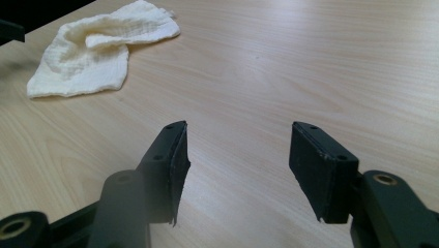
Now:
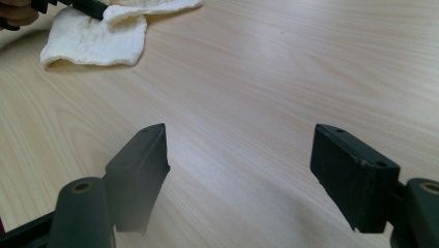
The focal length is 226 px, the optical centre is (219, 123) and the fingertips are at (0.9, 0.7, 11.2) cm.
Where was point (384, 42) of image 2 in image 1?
[346, 63]
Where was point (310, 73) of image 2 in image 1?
[283, 94]
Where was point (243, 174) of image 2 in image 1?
[226, 189]
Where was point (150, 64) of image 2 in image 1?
[136, 91]
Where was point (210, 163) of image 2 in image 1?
[195, 182]
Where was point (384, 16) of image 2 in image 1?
[345, 40]
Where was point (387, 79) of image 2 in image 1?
[350, 95]
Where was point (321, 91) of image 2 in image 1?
[293, 109]
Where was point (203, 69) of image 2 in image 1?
[185, 93]
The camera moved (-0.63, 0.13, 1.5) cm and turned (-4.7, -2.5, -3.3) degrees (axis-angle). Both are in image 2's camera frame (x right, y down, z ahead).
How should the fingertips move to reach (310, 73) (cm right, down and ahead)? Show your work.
Match in image 1: (283, 94)
Lens distortion: small
With the camera's turn undone = (283, 94) rotated by (4.7, 2.5, 3.3) degrees = (297, 79)
Parallax in x = 297 - 310 = -13 px
Pixels from centre = 297 - 219 = 78 px
Depth = (focal length * move right - pixels from centre * move ahead) / parallax = (226 * (-0.63) - 78 * 1.5) / (-13) = (-142.38 - 117) / (-13) = -259.38 / (-13) = 20.0 cm
Right of the camera = (x - centre x) * depth / focal length = (310 - 219) * 20.0 / 226 = 8.1 cm
Down from the camera = (y - centre y) * depth / focal length = (73 - 123) * 20.0 / 226 = -4.4 cm
From the fingertips = (right, down, depth) - fingertips = (8.1, -4.4, 20.0) - (0.9, 0.7, 11.2) = (7.2, -5.1, 8.8) cm
Is that point where the fingertips would close? no
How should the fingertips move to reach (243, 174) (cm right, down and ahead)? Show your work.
Match in image 1: (226, 189)
Lens distortion: small
With the camera's turn undone = (226, 189) rotated by (4.7, 2.5, 3.3) degrees = (232, 170)
Parallax in x = 232 - 243 = -11 px
Pixels from centre = 232 - 219 = 13 px
Depth = (focal length * move right - pixels from centre * move ahead) / parallax = (226 * (-0.63) - 13 * 1.5) / (-11) = (-142.38 - 19.5) / (-11) = -161.88 / (-11) = 14.7 cm
Right of the camera = (x - centre x) * depth / focal length = (243 - 219) * 14.7 / 226 = 1.6 cm
Down from the camera = (y - centre y) * depth / focal length = (174 - 123) * 14.7 / 226 = 3.3 cm
From the fingertips = (right, down, depth) - fingertips = (1.6, 3.3, 14.7) - (0.9, 0.7, 11.2) = (0.7, 2.6, 3.5) cm
Is that point where the fingertips would close? no
